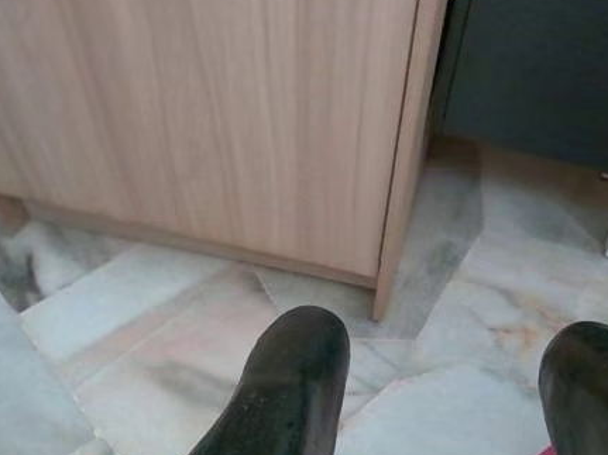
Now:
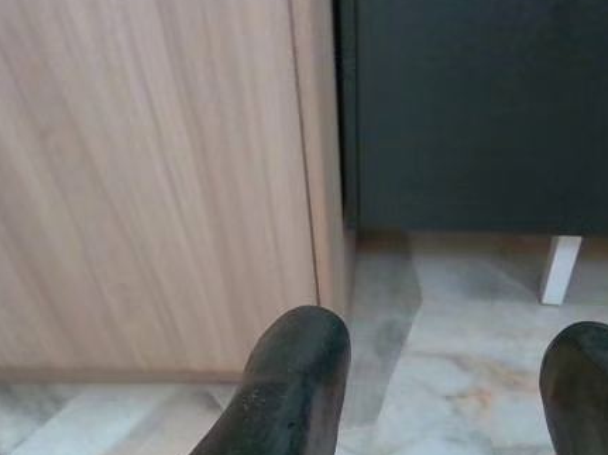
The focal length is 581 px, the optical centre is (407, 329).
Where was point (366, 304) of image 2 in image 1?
[426, 220]
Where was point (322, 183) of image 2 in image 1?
[425, 67]
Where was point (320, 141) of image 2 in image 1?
[434, 19]
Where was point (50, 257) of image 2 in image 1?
[126, 96]
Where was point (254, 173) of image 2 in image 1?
[356, 42]
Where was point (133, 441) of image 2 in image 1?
[174, 307]
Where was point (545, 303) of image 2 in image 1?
out of view
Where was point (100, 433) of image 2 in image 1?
[144, 292]
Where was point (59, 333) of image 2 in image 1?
[121, 181]
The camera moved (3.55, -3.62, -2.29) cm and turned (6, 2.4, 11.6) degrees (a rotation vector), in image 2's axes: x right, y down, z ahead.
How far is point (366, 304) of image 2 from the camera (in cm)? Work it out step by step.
In image 1: (426, 220)
Lens distortion: small
Without the rotation = (426, 220) rotated by (-6, -2.4, -11.6) degrees = (386, 282)
Parallax in y = 282 - 304 = -22 px
Pixels from centre = 282 - 329 = -47 px
Depth = (focal length * move down - pixels from centre * move ahead) / parallax = (581 * (-3.62) - (-47) * (-2.29)) / (-22) = (-2103.22 - 107.63) / (-22) = -2210.85 / (-22) = 100.5 cm
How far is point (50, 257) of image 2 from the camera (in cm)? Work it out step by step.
In image 1: (126, 96)
Lens distortion: small
Without the rotation = (126, 96) rotated by (-6, -2.4, -11.6) degrees = (70, 221)
Parallax in y = 221 - 257 = -36 px
Pixels from centre = 221 - 329 = -108 px
Depth = (focal length * move down - pixels from centre * move ahead) / parallax = (581 * (-3.62) - (-108) * (-2.29)) / (-36) = (-2103.22 - 247.32) / (-36) = -2350.54 / (-36) = 65.3 cm
